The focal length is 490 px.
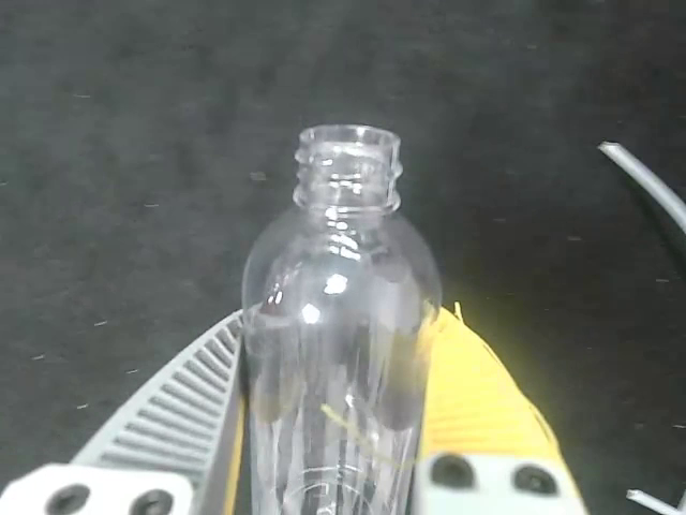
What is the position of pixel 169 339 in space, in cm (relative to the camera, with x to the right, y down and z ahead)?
(-6.1, 3.4, 18.7)

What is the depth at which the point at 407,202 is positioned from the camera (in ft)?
0.55

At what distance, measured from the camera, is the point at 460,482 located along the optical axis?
3.02 inches

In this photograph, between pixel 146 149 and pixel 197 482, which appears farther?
pixel 146 149

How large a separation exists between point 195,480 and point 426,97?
0.13 m

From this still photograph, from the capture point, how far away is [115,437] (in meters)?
0.08

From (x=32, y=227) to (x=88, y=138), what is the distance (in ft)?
0.14

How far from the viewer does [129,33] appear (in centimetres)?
16.0

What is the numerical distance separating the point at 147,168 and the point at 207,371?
9.6cm

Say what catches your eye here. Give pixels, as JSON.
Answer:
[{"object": "clear plastic bottle", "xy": [342, 322]}]

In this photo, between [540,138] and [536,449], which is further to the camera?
[540,138]

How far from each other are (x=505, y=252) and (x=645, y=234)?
1.79 inches

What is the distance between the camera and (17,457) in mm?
205

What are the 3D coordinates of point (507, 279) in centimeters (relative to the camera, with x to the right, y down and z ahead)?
(6.3, 1.0, 17.2)

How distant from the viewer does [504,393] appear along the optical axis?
96 mm

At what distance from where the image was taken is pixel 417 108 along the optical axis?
15.9 centimetres

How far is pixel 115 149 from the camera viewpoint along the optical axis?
0.17 m
